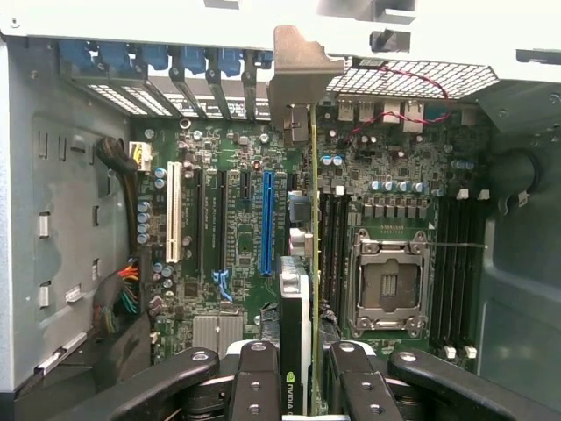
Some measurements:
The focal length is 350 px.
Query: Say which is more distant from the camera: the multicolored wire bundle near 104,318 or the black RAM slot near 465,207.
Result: the black RAM slot
